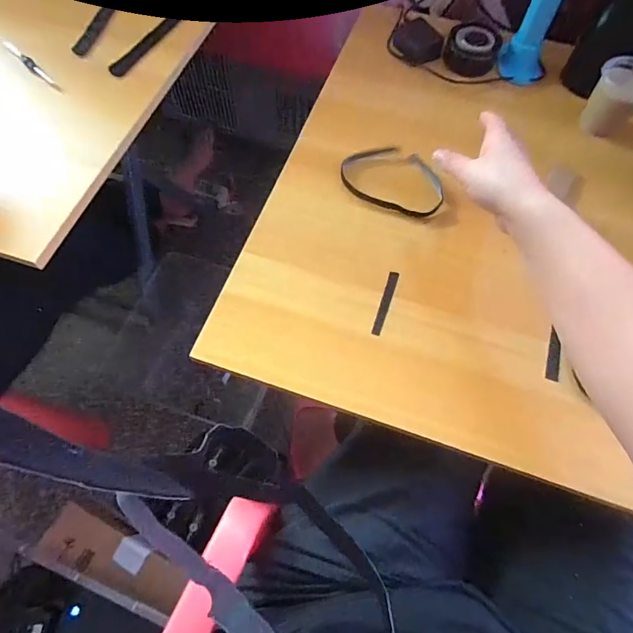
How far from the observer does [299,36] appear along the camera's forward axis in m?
0.970

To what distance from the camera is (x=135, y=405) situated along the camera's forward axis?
84.9 cm

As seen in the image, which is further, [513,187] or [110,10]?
[110,10]

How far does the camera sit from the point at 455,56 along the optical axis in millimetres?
608

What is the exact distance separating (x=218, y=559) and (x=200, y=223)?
2.793ft

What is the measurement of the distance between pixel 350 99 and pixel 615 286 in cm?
44.7

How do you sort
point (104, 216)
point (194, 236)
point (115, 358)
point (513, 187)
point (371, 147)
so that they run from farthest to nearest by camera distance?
point (194, 236), point (115, 358), point (104, 216), point (371, 147), point (513, 187)

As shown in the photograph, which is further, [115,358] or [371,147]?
[115,358]

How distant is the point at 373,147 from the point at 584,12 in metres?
0.446

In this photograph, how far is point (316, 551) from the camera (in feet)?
1.163

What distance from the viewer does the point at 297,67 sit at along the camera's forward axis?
3.301 feet

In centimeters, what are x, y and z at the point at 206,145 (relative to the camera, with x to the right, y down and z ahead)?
(-29.2, -45.4, 109.5)

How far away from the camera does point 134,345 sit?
0.883 m

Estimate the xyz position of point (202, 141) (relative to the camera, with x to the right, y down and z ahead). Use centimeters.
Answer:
(-30.1, -46.2, 108.8)

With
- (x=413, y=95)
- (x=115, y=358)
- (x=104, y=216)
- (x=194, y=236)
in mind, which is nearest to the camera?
(x=413, y=95)

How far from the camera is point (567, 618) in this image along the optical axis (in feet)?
1.175

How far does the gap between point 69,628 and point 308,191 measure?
0.655 metres

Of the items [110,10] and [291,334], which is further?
[110,10]

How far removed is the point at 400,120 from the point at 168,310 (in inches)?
22.77

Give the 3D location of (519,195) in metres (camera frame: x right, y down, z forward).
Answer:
(0.153, -0.091, 0.310)

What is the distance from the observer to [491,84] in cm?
59.7

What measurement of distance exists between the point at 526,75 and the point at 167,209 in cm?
77.3

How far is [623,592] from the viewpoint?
1.187 ft
